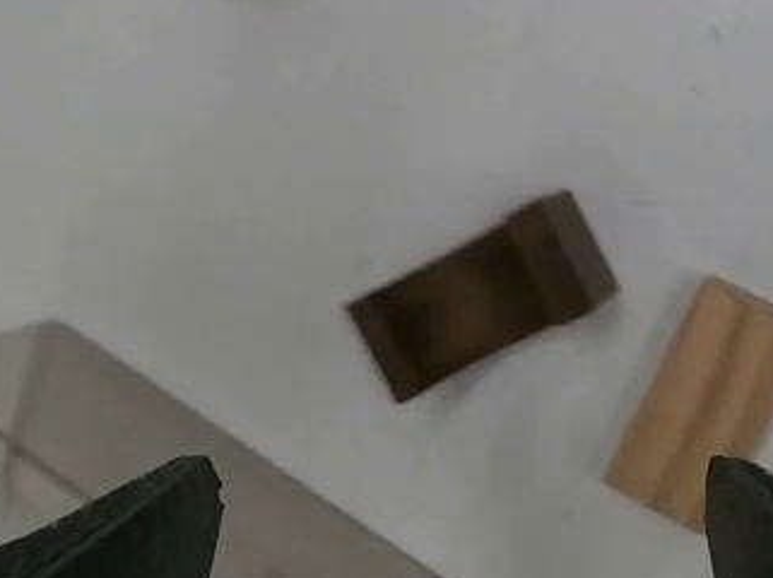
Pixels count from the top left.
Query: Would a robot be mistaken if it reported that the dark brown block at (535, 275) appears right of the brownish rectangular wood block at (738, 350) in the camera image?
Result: yes
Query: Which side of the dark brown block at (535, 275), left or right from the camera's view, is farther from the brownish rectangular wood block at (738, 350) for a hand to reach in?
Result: left
